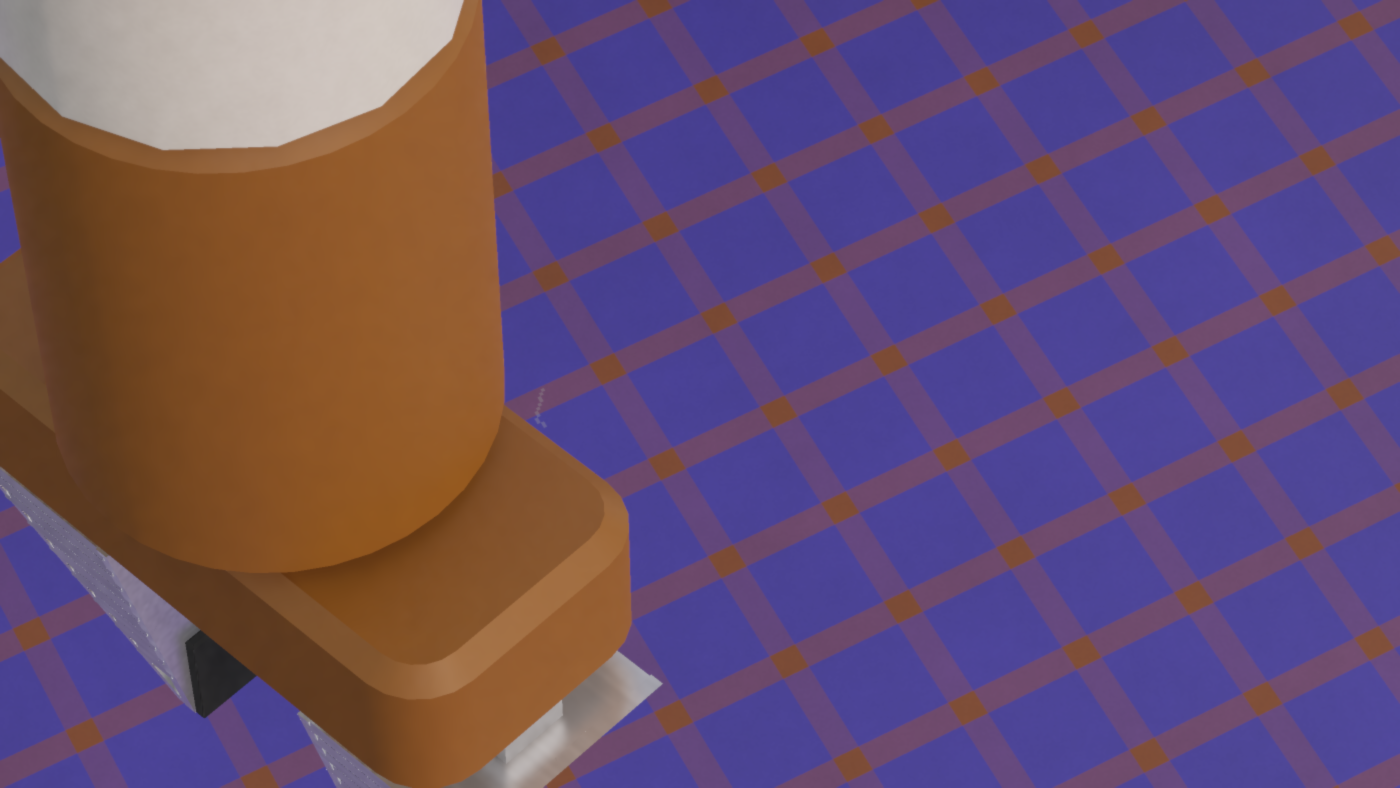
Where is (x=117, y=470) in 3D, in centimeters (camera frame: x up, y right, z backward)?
(-0.9, -7.0, -55.2)

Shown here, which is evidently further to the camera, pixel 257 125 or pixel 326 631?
pixel 326 631

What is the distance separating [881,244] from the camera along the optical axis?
0.97 m

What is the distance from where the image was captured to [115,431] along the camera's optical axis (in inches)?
21.47

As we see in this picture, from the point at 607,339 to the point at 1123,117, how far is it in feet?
0.41

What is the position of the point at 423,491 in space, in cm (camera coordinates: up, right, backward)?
(-1.2, -3.4, -55.8)

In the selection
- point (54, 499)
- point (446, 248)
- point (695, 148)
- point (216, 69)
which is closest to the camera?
point (216, 69)

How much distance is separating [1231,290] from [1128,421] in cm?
4.0

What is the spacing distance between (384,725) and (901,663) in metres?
0.37

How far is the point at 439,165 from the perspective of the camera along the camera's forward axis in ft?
1.70

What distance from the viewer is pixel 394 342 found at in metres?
0.53

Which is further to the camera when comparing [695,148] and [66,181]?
[695,148]

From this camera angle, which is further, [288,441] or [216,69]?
[288,441]

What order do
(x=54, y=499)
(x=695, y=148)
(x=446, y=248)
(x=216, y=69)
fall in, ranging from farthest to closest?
(x=695, y=148), (x=54, y=499), (x=446, y=248), (x=216, y=69)

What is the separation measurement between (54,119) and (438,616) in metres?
0.09

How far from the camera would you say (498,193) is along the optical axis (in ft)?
3.21

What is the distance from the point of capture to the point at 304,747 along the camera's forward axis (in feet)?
2.98

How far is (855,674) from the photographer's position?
916 millimetres

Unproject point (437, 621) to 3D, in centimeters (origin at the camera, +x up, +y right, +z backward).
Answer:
(-2.8, -3.2, -55.8)

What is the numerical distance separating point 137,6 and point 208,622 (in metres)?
0.12

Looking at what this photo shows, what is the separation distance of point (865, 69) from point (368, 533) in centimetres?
45.2

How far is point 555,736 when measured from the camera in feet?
1.92

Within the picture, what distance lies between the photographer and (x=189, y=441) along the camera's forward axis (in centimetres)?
54.0
